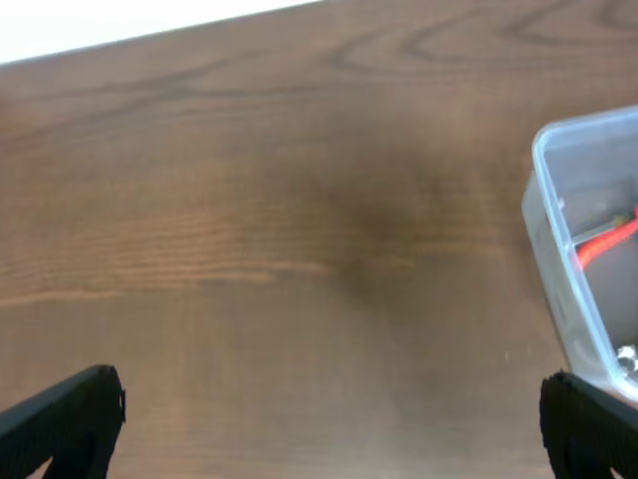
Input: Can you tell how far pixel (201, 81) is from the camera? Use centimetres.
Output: Approx. 52.0 cm.
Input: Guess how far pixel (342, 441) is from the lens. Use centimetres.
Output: Approx. 34.2 cm.
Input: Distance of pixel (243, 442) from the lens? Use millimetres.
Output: Approx. 357 mm.
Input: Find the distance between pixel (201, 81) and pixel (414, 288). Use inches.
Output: Approx. 13.9 in.
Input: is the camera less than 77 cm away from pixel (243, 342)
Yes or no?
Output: Yes.
